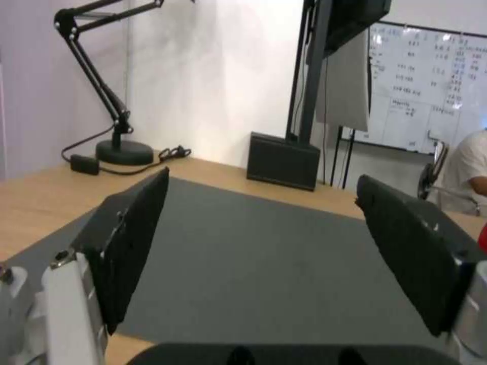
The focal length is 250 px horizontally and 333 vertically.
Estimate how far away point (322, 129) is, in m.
2.904
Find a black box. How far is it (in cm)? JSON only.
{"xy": [279, 161], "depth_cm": 69.5}
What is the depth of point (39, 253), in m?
0.268
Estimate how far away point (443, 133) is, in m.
2.745
